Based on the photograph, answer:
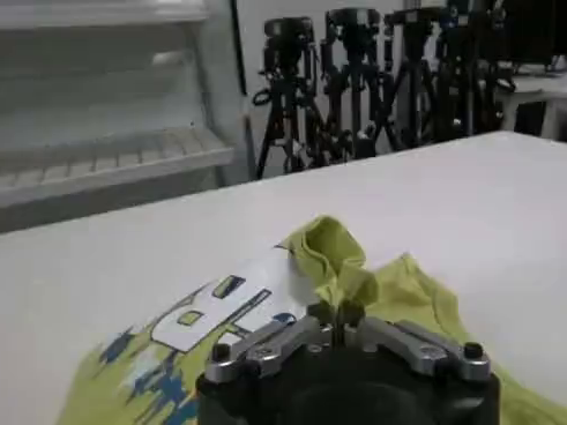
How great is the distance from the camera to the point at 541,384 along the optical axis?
9.39 inches

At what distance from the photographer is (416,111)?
1.405 metres

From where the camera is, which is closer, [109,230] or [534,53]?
[109,230]

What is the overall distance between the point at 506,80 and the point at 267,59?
35.51 inches

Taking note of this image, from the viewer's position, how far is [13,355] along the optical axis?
1.044 ft

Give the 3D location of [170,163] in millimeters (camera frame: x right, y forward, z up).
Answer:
(-294, 1024, 128)

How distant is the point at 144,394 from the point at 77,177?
0.849 meters

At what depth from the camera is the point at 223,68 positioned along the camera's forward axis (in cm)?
100.9

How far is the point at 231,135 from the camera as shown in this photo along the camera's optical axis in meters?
1.086

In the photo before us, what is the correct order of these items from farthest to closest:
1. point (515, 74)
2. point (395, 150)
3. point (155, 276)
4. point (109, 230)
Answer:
point (515, 74) > point (395, 150) > point (109, 230) > point (155, 276)

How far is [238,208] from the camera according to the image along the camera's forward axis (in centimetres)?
54.8

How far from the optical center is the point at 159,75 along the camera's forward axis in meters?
1.278

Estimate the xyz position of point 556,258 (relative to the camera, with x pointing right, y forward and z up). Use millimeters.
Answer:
(278, 367, -47)

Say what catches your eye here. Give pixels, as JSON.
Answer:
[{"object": "fabric", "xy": [334, 256]}]

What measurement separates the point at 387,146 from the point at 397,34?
45.3 centimetres

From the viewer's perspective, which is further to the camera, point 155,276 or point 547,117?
point 547,117

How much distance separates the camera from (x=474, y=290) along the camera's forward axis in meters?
0.333

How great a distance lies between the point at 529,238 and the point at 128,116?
1226 mm
